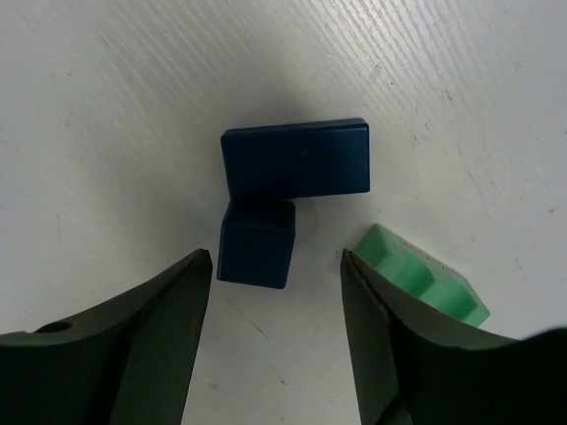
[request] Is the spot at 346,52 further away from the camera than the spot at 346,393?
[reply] No.
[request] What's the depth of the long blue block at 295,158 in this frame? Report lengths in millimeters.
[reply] The photo places the long blue block at 295,158 at a depth of 158 millimetres.
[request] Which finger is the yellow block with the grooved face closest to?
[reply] The block with the grooved face is green, not yellow, and it's closest to the right finger.
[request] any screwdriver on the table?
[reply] No, none visible.
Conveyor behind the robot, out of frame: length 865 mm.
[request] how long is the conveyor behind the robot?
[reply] 865 mm
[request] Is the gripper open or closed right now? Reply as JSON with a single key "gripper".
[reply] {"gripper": "open"}
